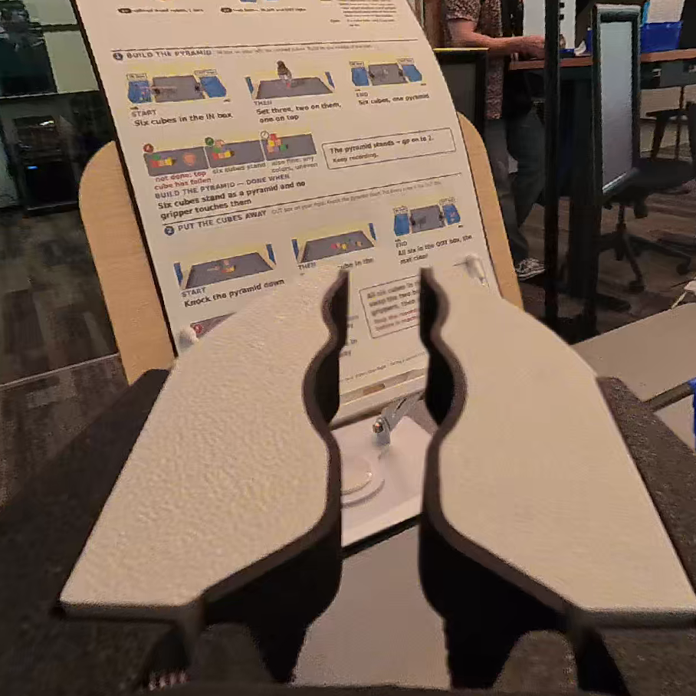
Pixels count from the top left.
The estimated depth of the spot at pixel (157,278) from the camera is 43 centimetres.
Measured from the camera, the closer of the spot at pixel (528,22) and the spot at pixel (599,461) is the spot at pixel (599,461).
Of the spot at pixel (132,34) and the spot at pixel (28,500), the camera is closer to the spot at pixel (28,500).
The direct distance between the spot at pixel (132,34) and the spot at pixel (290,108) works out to 12 centimetres.
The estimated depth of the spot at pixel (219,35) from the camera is 46 centimetres.
